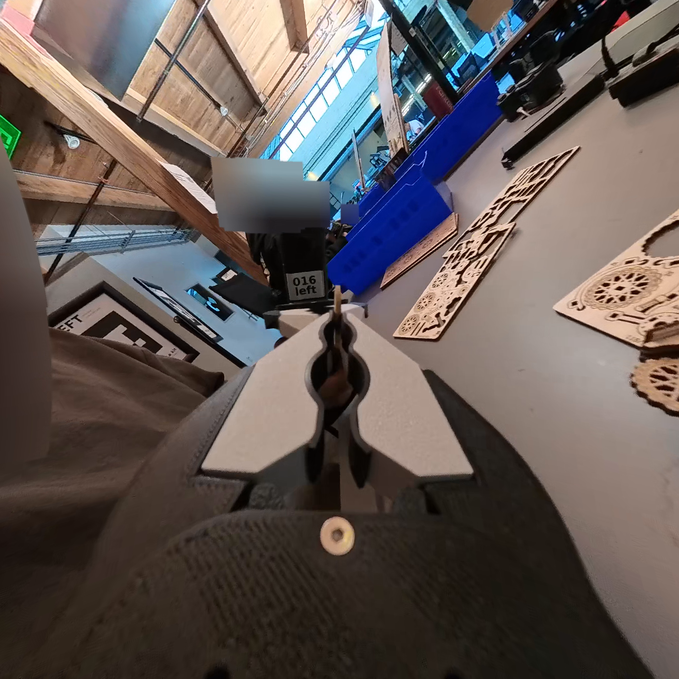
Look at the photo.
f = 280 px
- Depth of the wheel at pixel (x=337, y=299) from the viewer?
[A] 6.3 centimetres
[B] 9.7 centimetres
[C] 14.7 centimetres
- C
- Compute the depth of the spot at (x=233, y=444) in camera coordinates.
[A] 7.0 centimetres
[B] 14.8 centimetres
[C] 31.3 centimetres
[D] 66.1 centimetres
- A
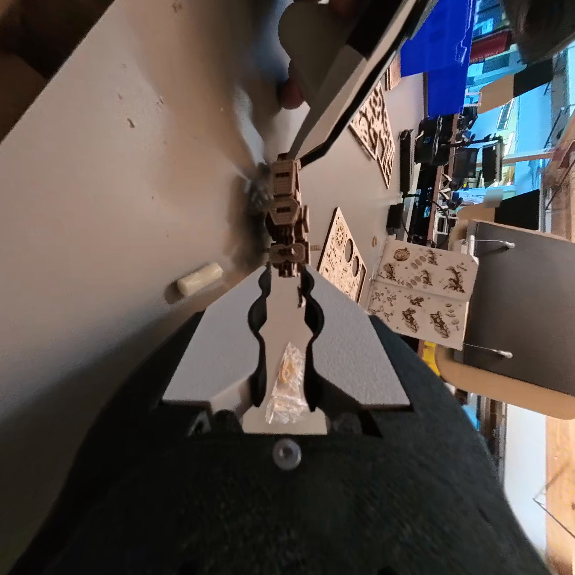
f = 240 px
- Depth of the patterned box at pixel (x=419, y=296) from the viewer?
[A] 20.0 centimetres
[B] 44.0 centimetres
[C] 9.1 centimetres
[D] 4.2 centimetres
- B
- Compute the depth of the model at pixel (x=285, y=211) in camera coordinates.
[A] 15.4 centimetres
[B] 24.6 centimetres
[C] 39.4 centimetres
[D] 9.6 centimetres
- A
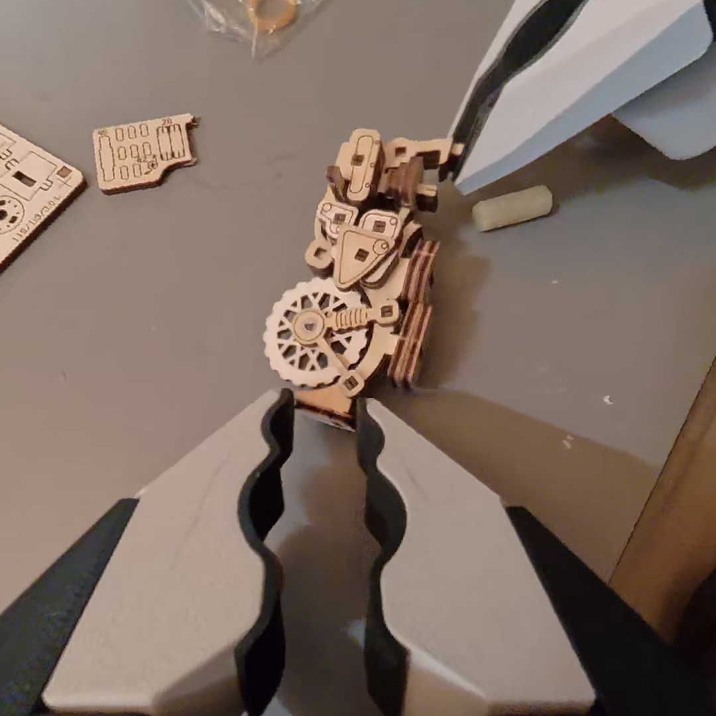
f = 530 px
- Depth of the wooden model at pixel (x=355, y=284) from the viewer?
[A] 29.1 centimetres
[B] 15.7 centimetres
- B
- Compute the depth of the spot at (x=215, y=392) in camera coordinates.
[A] 26.9 centimetres
[B] 16.8 centimetres
[C] 43.0 centimetres
[D] 10.5 centimetres
- B
